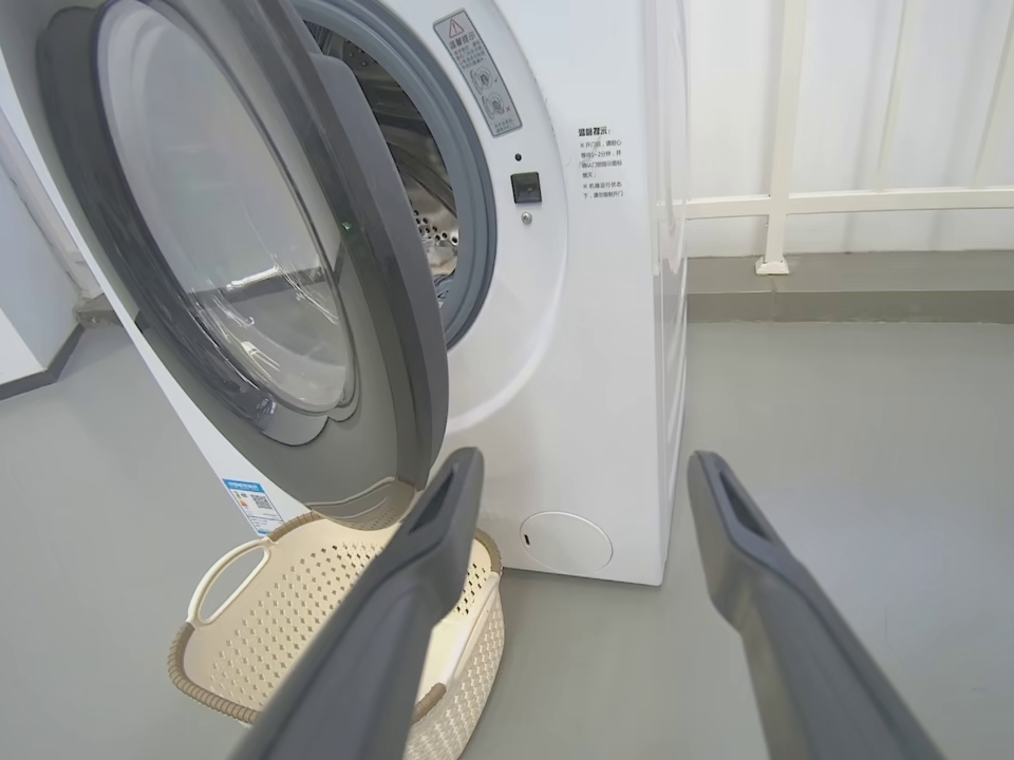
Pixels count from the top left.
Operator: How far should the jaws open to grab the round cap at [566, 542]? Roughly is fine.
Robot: approx. 4 inches
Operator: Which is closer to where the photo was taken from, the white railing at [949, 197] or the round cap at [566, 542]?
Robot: the round cap
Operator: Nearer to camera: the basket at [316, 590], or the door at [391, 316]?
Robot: the door
